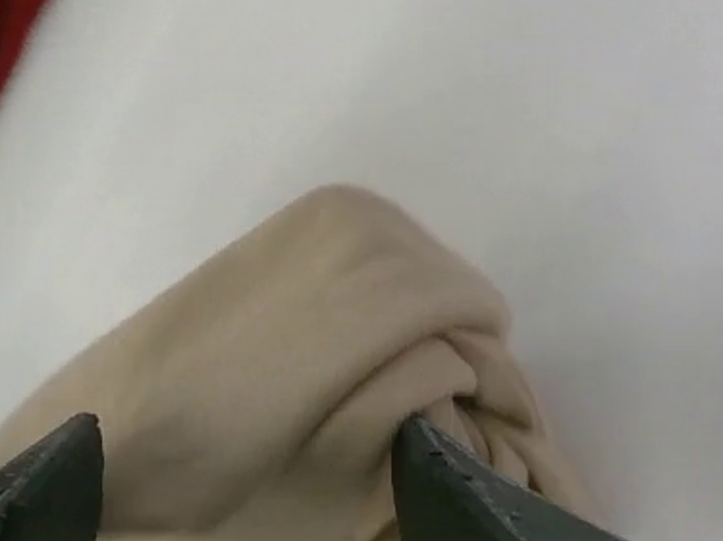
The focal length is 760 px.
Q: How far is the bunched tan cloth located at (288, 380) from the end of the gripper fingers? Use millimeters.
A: roughly 13 mm
